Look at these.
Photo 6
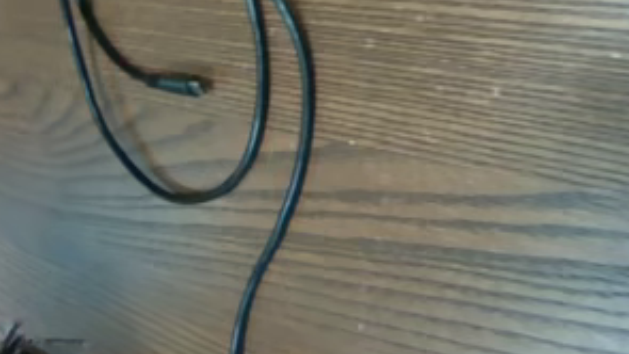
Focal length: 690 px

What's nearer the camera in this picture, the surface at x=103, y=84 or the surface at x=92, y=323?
the surface at x=103, y=84
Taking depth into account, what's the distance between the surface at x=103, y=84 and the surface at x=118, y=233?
roughly 8.8 centimetres
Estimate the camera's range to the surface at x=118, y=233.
roughly 41.2 centimetres
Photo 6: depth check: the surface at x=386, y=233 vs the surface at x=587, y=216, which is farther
the surface at x=386, y=233
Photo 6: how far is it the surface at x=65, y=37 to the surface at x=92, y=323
roughly 18.3 centimetres
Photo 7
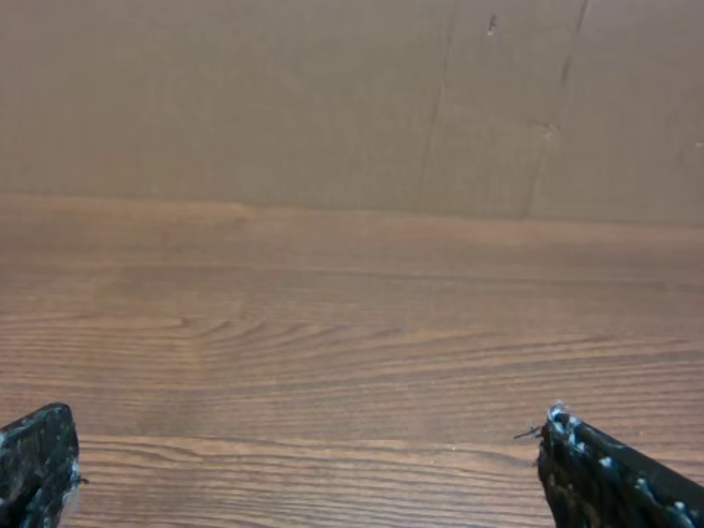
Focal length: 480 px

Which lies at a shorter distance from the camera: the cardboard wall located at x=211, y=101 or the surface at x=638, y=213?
the cardboard wall located at x=211, y=101
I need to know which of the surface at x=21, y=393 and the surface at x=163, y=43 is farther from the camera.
the surface at x=163, y=43
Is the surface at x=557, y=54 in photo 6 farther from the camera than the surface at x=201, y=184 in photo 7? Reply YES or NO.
NO
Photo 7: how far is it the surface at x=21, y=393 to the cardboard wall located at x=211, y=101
roughly 37.9 centimetres
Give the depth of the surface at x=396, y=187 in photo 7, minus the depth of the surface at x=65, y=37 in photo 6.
22.7 centimetres
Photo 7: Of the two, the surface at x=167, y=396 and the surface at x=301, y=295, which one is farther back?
the surface at x=301, y=295
